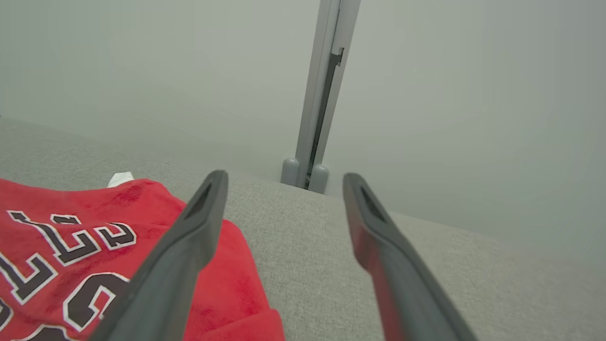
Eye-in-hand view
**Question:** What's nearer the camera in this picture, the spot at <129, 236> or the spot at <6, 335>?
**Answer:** spot at <6, 335>

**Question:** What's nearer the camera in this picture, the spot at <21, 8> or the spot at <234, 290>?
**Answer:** spot at <234, 290>

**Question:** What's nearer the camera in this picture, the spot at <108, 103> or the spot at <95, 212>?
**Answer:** spot at <95, 212>

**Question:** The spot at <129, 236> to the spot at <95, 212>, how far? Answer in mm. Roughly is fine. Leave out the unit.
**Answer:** 42

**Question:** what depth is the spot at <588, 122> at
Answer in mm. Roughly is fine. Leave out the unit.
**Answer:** 513

